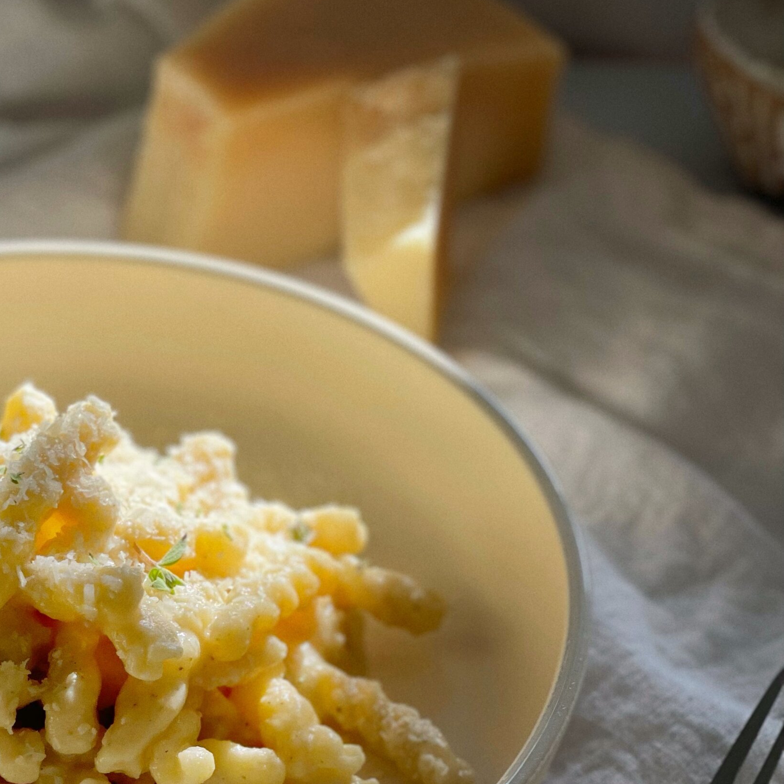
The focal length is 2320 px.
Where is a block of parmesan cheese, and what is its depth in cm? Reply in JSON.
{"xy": [401, 192], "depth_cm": 63.1}
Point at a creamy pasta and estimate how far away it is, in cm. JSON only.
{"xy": [38, 662], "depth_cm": 46.2}
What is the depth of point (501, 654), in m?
0.515
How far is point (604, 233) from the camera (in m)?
0.665
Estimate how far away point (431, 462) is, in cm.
55.0
